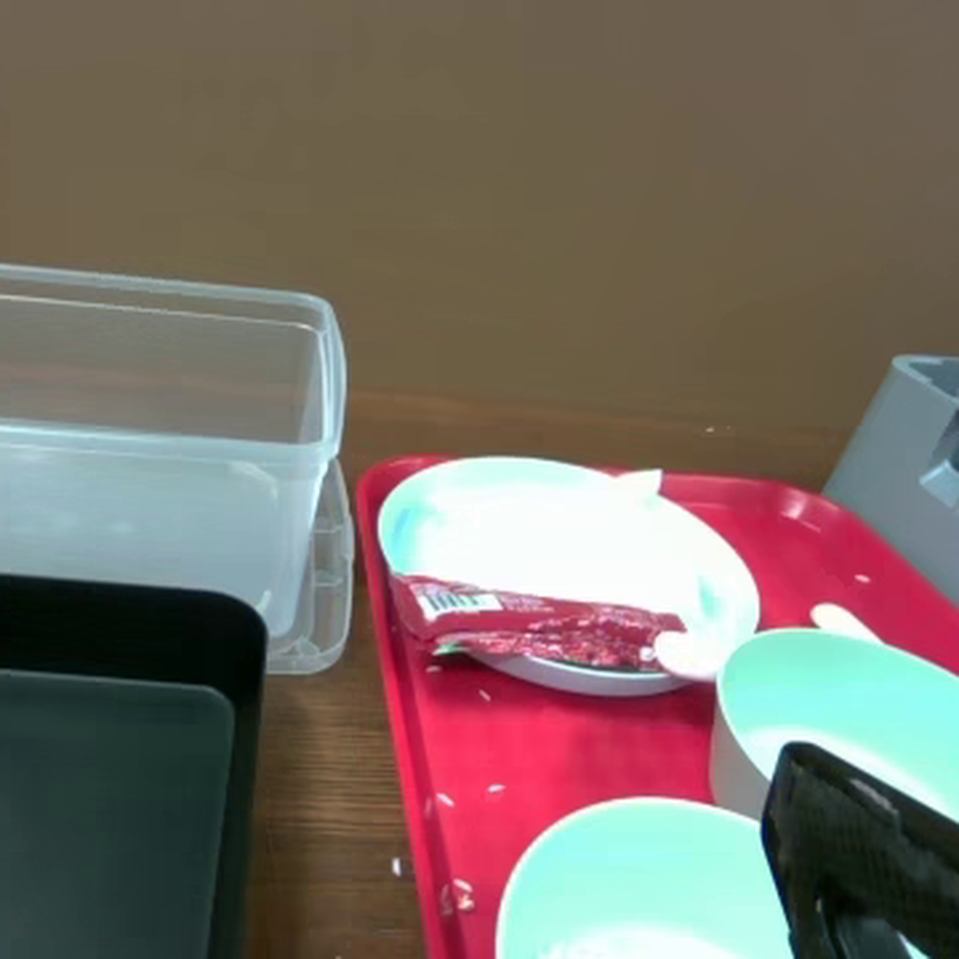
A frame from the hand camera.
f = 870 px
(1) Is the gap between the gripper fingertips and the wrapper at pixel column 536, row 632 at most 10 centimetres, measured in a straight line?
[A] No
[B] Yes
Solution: A
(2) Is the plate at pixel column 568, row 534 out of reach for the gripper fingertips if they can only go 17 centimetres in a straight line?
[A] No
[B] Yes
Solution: B
